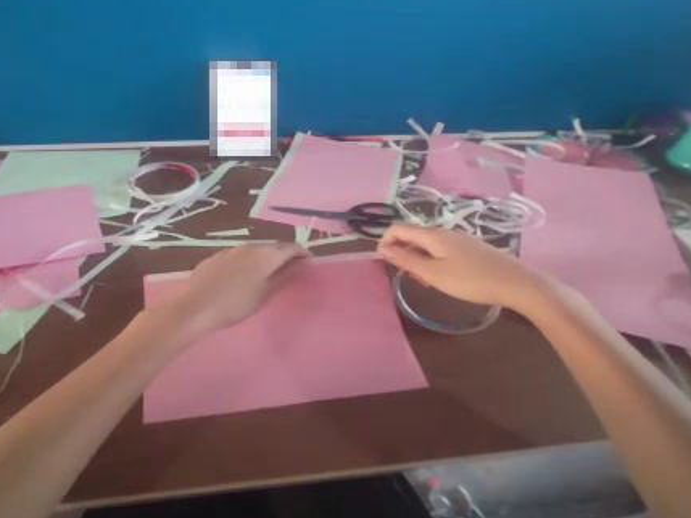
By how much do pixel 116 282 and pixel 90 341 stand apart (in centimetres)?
7.3

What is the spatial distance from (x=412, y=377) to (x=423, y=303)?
0.080 m

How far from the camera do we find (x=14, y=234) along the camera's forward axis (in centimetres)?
47.6

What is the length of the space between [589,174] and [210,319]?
1.690 ft

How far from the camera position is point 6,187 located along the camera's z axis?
1.718 feet

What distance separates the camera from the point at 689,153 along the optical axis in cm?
70.8

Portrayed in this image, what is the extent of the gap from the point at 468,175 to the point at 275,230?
265 mm

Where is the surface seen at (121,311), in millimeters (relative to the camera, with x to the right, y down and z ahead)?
(-196, 62, 443)

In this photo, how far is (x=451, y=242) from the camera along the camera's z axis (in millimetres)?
421

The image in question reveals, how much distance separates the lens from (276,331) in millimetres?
437

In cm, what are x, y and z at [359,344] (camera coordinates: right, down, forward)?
(0.9, 8.9, 44.5)

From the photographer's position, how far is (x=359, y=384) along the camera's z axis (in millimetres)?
423

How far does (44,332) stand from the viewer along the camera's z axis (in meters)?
0.413

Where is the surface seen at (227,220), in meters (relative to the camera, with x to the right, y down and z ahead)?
(-0.129, -0.054, 0.542)

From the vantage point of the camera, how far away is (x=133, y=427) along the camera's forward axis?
1.235 feet

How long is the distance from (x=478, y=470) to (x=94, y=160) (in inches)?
39.84

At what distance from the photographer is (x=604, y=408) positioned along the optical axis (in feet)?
1.214
